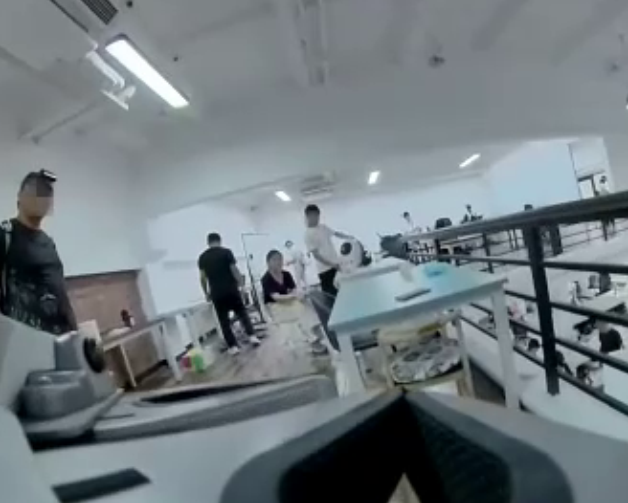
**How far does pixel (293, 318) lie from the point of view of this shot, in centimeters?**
306.9

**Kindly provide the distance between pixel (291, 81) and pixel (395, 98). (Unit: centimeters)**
138.6

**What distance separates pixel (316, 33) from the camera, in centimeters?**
276.1

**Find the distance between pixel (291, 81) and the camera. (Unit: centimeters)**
364.0

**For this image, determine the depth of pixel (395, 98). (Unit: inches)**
138.8

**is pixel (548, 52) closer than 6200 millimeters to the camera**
yes

